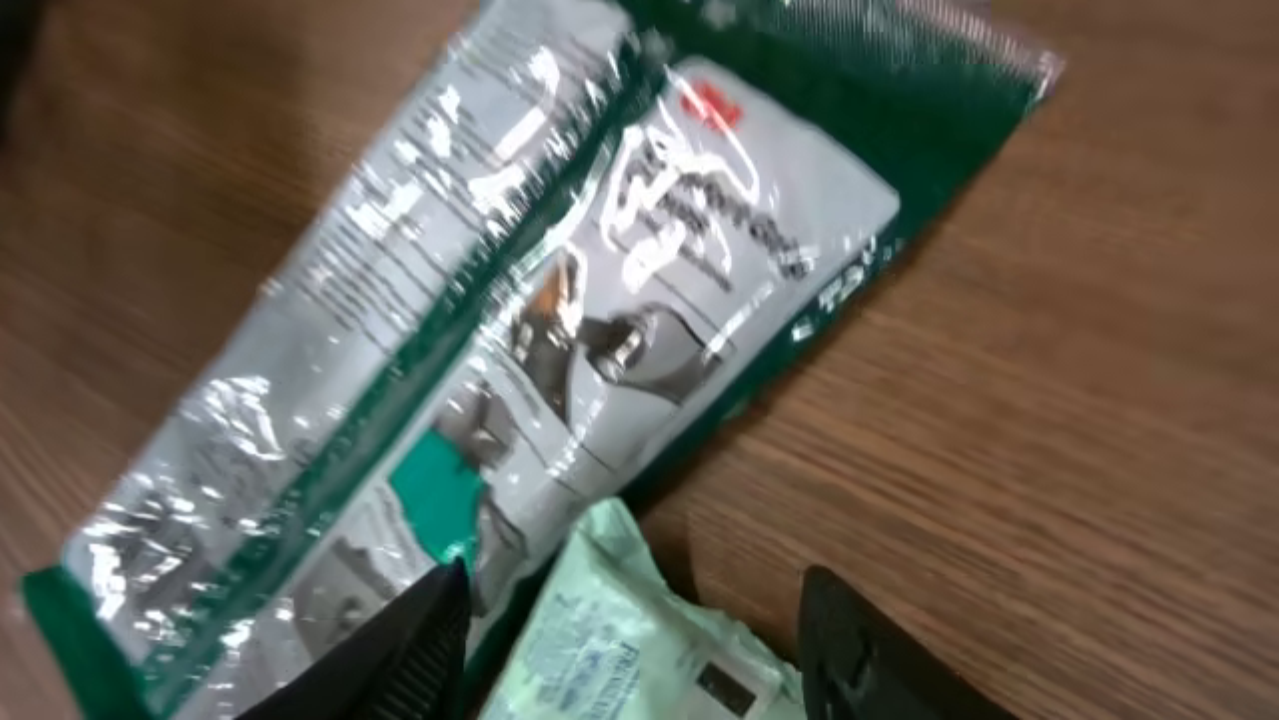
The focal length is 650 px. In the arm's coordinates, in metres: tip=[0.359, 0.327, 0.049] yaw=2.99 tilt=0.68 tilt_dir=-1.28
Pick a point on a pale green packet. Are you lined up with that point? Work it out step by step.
Pale green packet: at (622, 641)
Going straight down, the gripper lands at: (718, 552)
Offset right in the picture ≈ -0.016 m
Offset up in the picture ≈ -0.017 m
Picture right, in the arm's axes = (cos(yaw), sin(yaw)) = (cos(2.99), sin(2.99)) = (-0.989, 0.151)
Picture up, in the arm's axes = (-sin(yaw), cos(yaw)) = (-0.151, -0.989)
Move = offset right × picture right + offset up × picture up = -0.016 × (-0.989, 0.151) + (-0.017) × (-0.151, -0.989) = (0.018, 0.014) m
Target = tip + move = (0.359, 0.327) + (0.018, 0.014) = (0.377, 0.341) m
Distance to move = √(0.018² + 0.014²) = 0.023 m
Lined up (within 0.02 m)? 0.023 ≥ 0.02, so no
